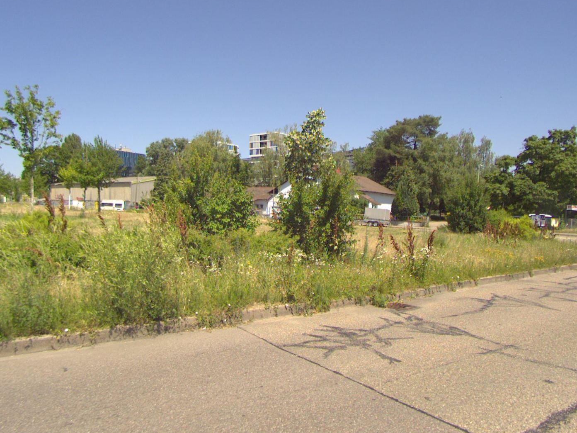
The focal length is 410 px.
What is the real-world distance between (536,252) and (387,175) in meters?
67.7

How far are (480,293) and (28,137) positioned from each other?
16.6 meters

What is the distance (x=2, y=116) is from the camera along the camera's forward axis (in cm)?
1501

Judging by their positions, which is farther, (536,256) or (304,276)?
(536,256)

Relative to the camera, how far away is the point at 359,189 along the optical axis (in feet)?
208

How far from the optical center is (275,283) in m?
6.94

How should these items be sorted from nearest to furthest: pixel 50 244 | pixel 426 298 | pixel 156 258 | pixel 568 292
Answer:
pixel 156 258, pixel 50 244, pixel 426 298, pixel 568 292

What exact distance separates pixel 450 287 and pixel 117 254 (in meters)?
7.34

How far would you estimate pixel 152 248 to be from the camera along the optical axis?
4.99 m

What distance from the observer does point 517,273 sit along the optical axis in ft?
38.4

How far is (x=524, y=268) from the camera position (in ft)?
39.7

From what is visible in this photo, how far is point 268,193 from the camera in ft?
235

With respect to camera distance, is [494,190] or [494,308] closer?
[494,308]

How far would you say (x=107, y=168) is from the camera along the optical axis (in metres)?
37.6

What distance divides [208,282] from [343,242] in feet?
17.0

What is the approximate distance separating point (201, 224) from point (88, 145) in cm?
3196

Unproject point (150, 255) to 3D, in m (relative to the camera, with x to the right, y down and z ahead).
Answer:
(-1.76, 0.48, 5.05)

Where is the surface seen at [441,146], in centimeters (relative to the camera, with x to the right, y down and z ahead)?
(2682, -1196, 7518)

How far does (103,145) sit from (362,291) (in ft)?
119

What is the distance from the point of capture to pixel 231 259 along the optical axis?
773cm

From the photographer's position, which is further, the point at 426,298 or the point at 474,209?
the point at 474,209

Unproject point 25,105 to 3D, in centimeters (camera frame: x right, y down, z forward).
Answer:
(-993, -400, 1446)

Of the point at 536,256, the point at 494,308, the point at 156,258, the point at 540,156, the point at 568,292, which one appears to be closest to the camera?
the point at 156,258
